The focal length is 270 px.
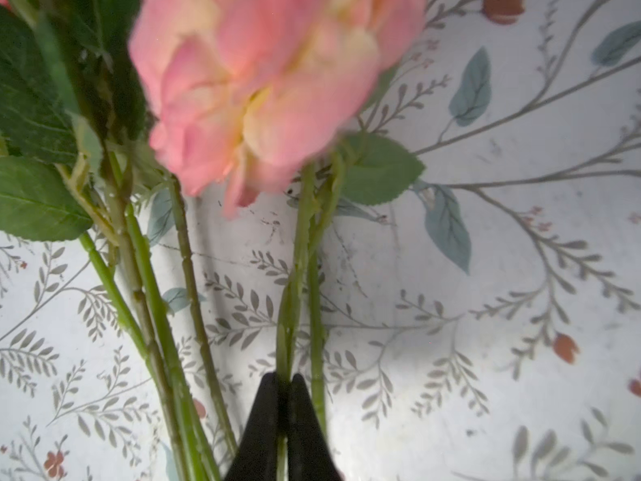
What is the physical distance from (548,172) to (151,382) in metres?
0.194

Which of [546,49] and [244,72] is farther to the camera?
[546,49]

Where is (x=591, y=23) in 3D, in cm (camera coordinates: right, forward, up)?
(10.5, 12.2, 8.0)

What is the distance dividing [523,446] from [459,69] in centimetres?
14.4

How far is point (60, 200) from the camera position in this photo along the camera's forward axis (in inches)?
4.37

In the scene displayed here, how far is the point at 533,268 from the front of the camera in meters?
0.121

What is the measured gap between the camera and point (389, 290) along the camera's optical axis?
122mm

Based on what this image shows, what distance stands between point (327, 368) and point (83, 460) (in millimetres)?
132

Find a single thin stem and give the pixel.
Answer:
(288, 317)

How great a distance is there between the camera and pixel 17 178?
0.104 metres

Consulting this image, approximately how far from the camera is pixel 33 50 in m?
0.070

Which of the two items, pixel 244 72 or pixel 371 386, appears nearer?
pixel 244 72

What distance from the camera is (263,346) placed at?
12.3 cm

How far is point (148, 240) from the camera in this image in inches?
4.86

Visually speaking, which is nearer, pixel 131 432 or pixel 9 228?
pixel 9 228

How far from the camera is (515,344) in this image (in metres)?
0.120

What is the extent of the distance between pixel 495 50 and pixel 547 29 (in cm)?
2.0

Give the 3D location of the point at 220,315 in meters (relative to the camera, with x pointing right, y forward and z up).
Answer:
(-0.048, 0.124, -0.033)
